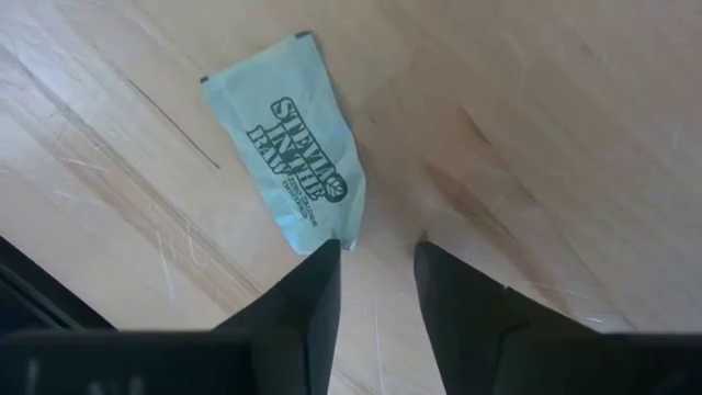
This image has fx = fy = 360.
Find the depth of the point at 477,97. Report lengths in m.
Somewhere near 0.080 m.
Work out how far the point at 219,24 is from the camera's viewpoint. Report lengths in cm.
Its depth is about 8.8 cm.
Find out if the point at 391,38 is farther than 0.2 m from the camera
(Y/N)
N
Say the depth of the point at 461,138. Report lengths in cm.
The camera is 8.4 cm from the point at 461,138.
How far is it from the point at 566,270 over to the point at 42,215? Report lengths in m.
They're about 0.183 m apart.
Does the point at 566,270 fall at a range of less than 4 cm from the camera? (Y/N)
N
